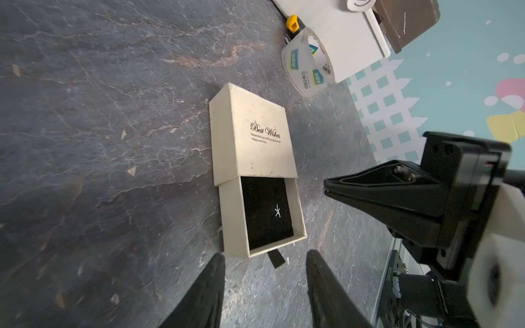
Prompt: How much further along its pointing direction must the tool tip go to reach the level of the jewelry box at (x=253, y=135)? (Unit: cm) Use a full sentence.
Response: The fingertips would draw even with the jewelry box at (x=253, y=135) after a forward move of 9.0 cm.

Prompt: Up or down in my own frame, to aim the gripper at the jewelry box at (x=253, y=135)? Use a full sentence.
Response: To aim directly at the jewelry box at (x=253, y=135), the end effector must shift, in its own frame, up.

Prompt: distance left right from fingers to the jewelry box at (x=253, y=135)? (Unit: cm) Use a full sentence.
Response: To be in line with the jewelry box at (x=253, y=135), the fingertips should slide 1.0 cm to the left.

